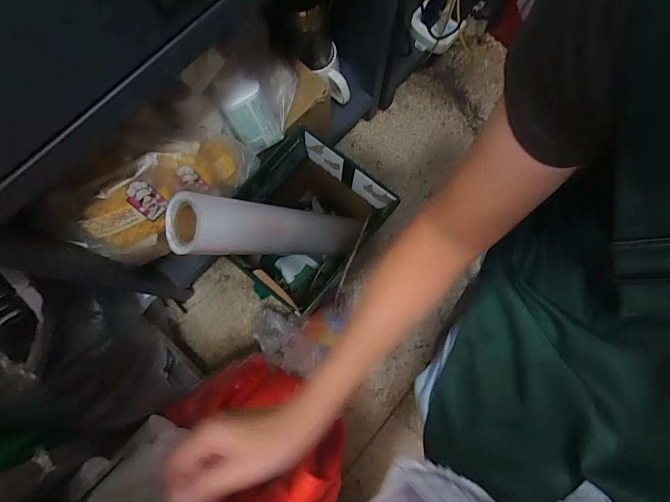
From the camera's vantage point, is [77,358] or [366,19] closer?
[77,358]

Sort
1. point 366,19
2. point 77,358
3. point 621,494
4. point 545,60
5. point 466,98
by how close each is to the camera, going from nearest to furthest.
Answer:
1. point 545,60
2. point 621,494
3. point 77,358
4. point 366,19
5. point 466,98

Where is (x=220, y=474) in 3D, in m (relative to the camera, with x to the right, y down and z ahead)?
(-0.091, 0.177, 0.305)

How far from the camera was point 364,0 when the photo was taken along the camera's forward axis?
0.51 metres

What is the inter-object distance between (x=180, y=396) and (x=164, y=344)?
9.1 centimetres

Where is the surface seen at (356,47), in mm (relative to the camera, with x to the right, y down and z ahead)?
(35, -331, 627)

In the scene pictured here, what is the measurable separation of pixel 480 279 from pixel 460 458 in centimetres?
22.1

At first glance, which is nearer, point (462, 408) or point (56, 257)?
point (56, 257)

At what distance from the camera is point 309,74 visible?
2.000 feet

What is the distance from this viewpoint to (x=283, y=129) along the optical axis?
58.0 cm

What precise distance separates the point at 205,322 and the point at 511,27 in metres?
0.94

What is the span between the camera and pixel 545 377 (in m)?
0.44

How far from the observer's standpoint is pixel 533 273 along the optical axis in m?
0.45

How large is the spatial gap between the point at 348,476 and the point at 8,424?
1.716ft

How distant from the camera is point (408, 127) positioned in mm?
837

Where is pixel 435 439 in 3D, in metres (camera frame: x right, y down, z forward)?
(0.129, 0.241, 0.493)

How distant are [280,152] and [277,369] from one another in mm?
327

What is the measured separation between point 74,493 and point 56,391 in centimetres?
16.6

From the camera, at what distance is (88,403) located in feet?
1.55

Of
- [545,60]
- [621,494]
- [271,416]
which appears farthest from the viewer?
[621,494]

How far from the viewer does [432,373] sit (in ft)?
1.71

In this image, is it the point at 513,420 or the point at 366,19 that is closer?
the point at 513,420

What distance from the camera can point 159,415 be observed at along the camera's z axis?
0.56 metres
